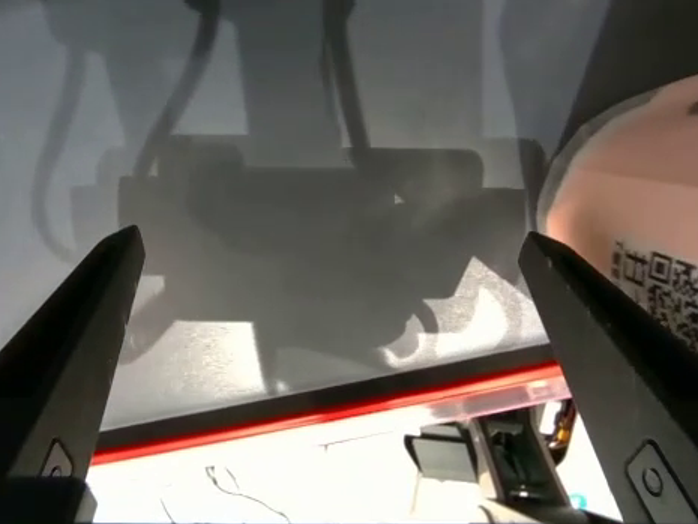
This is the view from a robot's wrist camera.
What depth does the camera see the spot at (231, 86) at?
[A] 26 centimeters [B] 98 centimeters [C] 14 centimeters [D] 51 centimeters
C

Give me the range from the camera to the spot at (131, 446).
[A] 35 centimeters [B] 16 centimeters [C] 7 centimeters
B

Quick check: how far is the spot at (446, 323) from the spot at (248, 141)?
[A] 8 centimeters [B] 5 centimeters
A

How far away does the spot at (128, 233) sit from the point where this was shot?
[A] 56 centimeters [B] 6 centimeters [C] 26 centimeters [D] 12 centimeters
D

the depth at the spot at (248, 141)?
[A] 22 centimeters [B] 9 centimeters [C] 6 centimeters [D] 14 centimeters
D

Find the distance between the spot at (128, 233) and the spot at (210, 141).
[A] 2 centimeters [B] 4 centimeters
B

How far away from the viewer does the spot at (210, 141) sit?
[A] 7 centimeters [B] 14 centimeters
B

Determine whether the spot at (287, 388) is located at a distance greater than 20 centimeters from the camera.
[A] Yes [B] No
B

